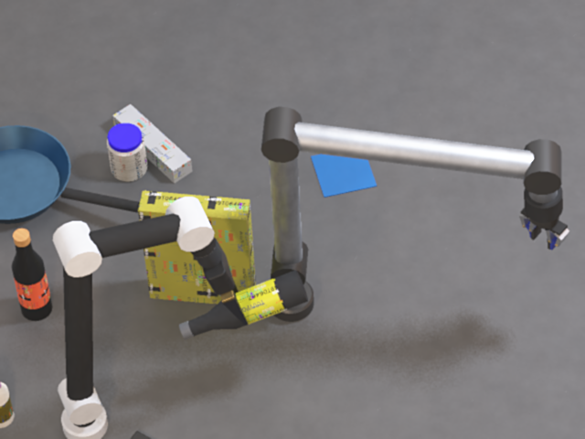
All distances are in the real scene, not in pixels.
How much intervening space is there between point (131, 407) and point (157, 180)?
535mm

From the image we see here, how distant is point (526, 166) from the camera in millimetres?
3605

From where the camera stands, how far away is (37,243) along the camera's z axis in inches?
162.14

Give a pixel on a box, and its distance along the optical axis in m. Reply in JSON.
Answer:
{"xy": [157, 145], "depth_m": 4.211}

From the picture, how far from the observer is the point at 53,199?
4172 millimetres

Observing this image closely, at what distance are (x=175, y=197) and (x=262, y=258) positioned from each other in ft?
1.035

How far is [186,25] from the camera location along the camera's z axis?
14.644ft

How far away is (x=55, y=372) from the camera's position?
12.900 feet

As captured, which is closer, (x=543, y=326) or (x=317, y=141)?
(x=317, y=141)

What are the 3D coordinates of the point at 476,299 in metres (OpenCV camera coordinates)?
(0.350, 0.152, 4.007)

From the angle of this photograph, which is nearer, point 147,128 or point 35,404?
point 35,404

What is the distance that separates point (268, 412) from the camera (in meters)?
3.866

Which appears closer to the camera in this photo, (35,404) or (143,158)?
(35,404)

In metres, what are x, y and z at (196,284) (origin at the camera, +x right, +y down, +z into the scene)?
(-0.180, 0.123, 3.975)

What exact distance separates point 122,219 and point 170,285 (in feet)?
0.745

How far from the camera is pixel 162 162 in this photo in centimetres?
418.9

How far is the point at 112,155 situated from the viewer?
163.36 inches

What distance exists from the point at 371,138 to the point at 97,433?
748mm
